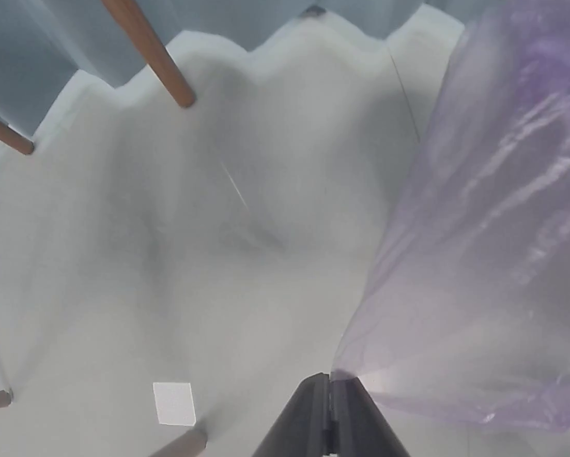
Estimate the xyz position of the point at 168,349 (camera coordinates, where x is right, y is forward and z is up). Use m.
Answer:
(-0.133, 0.274, -0.131)

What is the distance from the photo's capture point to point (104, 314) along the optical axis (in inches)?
11.50

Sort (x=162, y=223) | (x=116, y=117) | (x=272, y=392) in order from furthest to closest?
(x=116, y=117)
(x=162, y=223)
(x=272, y=392)

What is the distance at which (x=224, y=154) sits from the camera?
32.9 cm

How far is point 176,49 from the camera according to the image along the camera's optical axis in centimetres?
39.4

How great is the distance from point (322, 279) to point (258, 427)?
17.3 cm

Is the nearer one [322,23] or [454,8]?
[454,8]

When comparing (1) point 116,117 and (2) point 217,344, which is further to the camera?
(1) point 116,117

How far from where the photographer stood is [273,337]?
0.265 meters

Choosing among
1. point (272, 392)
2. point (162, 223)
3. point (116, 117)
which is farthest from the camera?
point (116, 117)

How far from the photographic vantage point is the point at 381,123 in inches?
12.55

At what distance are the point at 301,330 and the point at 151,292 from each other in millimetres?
177

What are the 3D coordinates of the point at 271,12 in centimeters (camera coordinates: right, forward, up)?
(-2.7, 30.1, 28.4)

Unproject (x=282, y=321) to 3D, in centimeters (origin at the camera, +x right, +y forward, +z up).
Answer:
(-0.3, 26.9, -9.6)

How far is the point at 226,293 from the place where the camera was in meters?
0.283

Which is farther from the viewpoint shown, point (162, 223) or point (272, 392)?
point (162, 223)

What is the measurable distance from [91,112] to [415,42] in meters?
0.554

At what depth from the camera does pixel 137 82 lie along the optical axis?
38.9 cm

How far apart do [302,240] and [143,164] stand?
0.238m

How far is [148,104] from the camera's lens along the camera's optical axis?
14.69 inches

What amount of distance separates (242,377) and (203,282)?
0.358ft

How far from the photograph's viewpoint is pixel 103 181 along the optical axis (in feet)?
1.131

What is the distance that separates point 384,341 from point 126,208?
34.8 centimetres
